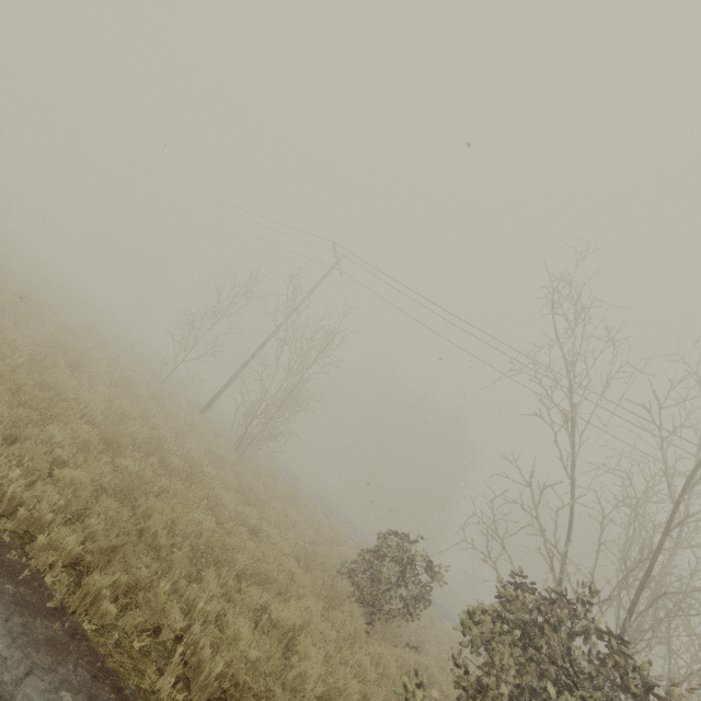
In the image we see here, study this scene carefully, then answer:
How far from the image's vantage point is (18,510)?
418 cm

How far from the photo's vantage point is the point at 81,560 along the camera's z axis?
4410mm

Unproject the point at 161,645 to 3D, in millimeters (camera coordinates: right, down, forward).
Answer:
(-2222, 3471, 4121)

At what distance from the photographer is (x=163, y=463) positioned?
27.5 ft

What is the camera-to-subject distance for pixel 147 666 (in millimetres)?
3752

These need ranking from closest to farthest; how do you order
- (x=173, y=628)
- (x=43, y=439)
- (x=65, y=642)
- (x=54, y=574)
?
(x=65, y=642) → (x=54, y=574) → (x=173, y=628) → (x=43, y=439)

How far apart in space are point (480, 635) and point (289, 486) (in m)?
14.1

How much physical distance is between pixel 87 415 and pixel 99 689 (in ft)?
19.2

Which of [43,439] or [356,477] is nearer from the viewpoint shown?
[43,439]

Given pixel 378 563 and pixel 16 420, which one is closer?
pixel 16 420

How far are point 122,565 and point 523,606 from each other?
6430 millimetres

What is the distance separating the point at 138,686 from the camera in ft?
11.5

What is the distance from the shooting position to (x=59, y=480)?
5.14 m

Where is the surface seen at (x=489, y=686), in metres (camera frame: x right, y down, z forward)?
(1.98, 4.80, 5.01)

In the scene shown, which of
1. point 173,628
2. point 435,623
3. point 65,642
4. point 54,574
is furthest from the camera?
point 435,623

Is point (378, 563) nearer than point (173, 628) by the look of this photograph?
No

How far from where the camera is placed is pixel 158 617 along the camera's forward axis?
4.16 metres

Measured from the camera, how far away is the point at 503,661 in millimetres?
5477

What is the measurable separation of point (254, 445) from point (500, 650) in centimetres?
1294
